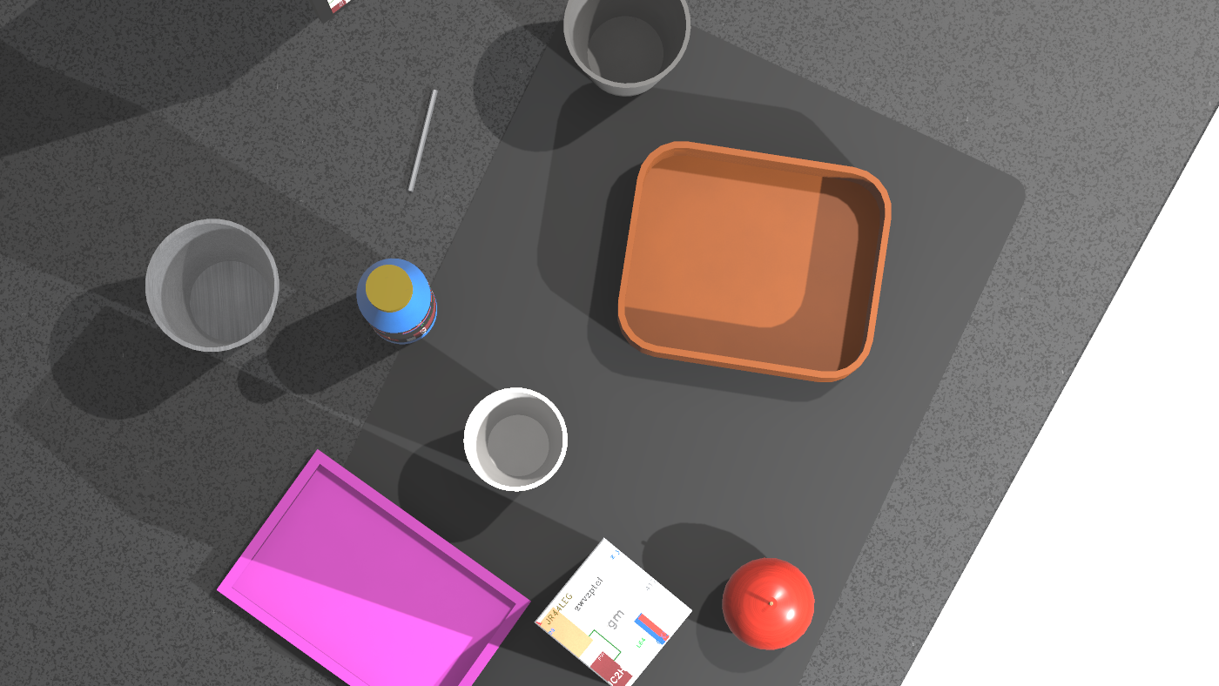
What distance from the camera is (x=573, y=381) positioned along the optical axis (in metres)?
2.226

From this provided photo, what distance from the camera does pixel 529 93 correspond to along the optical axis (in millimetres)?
2242

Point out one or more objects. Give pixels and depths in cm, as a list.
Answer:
- tray (370, 587): 221.0 cm
- box (613, 615): 203.2 cm

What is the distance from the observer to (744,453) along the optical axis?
7.290ft

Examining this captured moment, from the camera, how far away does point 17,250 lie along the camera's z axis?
2232 mm

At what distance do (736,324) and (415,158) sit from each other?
25.1cm

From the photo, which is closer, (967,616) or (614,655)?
(614,655)

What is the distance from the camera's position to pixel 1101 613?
3.032m

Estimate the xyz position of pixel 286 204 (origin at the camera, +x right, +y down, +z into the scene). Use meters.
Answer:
(-0.224, -0.097, 2.235)

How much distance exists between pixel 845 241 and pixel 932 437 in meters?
0.148

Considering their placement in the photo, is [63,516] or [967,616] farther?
[967,616]

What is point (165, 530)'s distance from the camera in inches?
87.24

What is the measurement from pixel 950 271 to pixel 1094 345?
85.1 centimetres

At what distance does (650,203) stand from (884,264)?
0.169 metres

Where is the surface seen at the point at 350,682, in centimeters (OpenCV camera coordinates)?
(-17.7, 23.2, 219.7)

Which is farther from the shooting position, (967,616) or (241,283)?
(967,616)

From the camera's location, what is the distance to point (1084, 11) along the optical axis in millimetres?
2250

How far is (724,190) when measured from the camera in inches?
87.96
